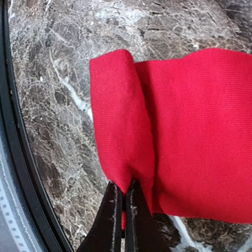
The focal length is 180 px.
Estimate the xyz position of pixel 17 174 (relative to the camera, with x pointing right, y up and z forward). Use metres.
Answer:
(-0.114, -0.051, 0.161)

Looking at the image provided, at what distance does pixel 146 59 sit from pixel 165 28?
2.2 cm

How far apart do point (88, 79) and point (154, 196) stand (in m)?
0.081

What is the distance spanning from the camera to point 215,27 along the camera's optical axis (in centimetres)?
7.6

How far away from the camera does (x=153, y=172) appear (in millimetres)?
82

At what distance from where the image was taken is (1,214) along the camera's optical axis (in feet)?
0.619

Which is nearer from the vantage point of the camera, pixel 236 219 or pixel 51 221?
pixel 236 219

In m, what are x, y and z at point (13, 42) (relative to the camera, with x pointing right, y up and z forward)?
(-0.134, 0.100, 0.171)

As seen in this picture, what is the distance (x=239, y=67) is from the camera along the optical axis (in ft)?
0.203

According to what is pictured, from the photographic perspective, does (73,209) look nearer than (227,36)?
No

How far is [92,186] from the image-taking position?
113 millimetres

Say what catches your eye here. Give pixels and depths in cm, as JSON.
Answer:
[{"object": "black rail", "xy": [17, 158], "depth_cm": 16.0}]

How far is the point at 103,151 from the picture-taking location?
78mm

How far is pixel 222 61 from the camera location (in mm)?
64

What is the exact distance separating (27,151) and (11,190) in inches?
2.37

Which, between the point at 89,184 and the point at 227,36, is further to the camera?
the point at 89,184

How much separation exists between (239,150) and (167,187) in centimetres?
3.7

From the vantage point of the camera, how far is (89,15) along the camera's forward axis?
0.114m
